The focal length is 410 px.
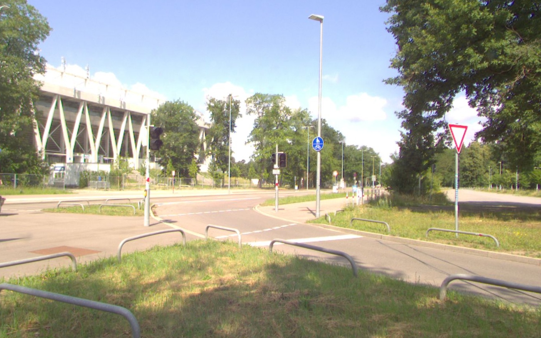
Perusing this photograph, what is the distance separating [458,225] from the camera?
15.5m

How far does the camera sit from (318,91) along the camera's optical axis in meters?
18.6

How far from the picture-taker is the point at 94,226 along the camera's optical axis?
12.2 metres

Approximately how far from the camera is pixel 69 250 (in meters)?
8.13

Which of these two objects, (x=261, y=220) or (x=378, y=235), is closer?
(x=378, y=235)

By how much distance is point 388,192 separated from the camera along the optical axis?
3259 centimetres

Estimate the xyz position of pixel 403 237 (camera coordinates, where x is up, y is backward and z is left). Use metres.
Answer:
(-1.83, -11.72, -3.67)

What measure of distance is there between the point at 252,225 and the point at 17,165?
131ft

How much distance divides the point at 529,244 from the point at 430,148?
24027 mm

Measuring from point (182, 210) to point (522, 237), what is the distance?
14.9 metres

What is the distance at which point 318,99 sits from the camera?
60.7 ft

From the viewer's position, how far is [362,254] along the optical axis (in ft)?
29.6

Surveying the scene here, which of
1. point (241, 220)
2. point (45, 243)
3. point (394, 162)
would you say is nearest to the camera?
point (45, 243)

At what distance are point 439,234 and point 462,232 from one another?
2.56ft

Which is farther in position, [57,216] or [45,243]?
[57,216]

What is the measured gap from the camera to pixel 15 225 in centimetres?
1159

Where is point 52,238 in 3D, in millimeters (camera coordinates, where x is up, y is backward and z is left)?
(-1632, -9451, 5318)

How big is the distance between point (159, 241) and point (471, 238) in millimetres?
8310

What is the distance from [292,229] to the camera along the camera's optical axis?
13.8 metres

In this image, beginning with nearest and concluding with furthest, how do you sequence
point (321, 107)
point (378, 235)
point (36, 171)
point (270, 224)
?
1. point (378, 235)
2. point (270, 224)
3. point (321, 107)
4. point (36, 171)

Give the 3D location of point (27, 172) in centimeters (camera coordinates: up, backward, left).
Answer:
(-42, -4395, 2760)

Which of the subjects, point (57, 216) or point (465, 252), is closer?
point (465, 252)

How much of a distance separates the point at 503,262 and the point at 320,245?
12.5ft
